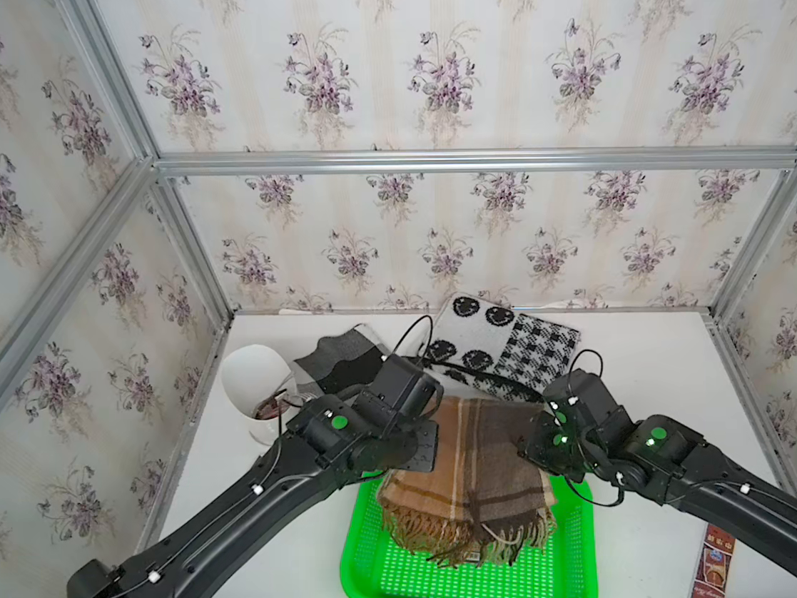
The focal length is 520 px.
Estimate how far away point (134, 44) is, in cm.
82.8
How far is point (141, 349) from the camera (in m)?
0.960
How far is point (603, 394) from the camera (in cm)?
58.1
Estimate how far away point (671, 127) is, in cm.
95.8
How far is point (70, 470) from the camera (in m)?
0.785
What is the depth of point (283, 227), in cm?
109.6
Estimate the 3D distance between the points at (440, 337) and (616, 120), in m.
0.536
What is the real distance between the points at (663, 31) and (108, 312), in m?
1.034
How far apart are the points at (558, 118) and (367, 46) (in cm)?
35.1
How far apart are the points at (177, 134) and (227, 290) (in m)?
0.375
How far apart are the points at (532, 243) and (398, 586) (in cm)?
74.4
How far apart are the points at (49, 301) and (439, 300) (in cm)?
74.4
